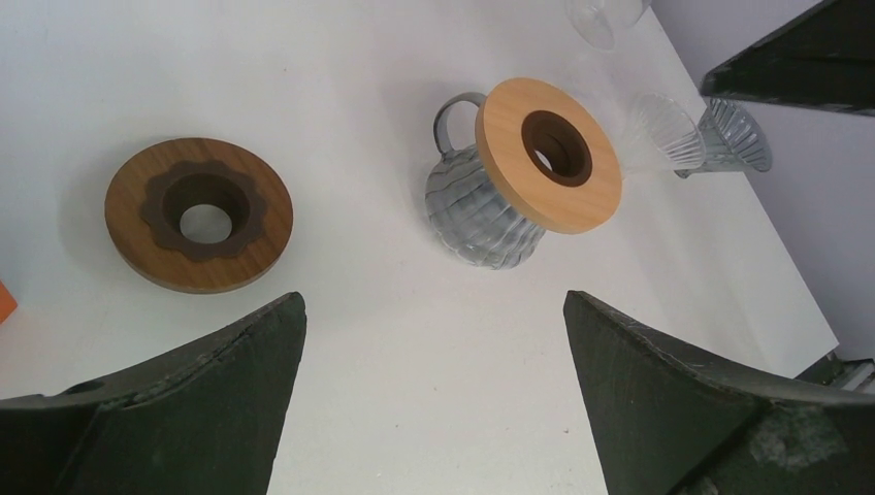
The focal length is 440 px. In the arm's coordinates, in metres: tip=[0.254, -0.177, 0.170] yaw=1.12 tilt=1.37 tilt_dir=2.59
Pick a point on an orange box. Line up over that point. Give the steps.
Orange box: pixel (7, 303)
Spot straight below the gripper: (319, 380)
Gap right in the picture ≈ -0.158 m
Gap up in the picture ≈ 0.022 m
Picture right, in the arm's axes = (cos(yaw), sin(yaw)) = (cos(1.12), sin(1.12)) = (0.436, 0.900)
Picture up, in the arm's axes = (-sin(yaw), cos(yaw)) = (-0.900, 0.436)
Move = gap right × picture right + gap up × picture up = -0.158 × (0.436, 0.900) + 0.022 × (-0.900, 0.436) = (-0.089, -0.133) m
Target = tip + move = (0.254, -0.177) + (-0.089, -0.133) = (0.165, -0.310) m
Length of the move = √((-0.089)² + (-0.133)²) = 0.160 m
Lined up already (within 0.02 m)? 0.160 ≥ 0.02, so no
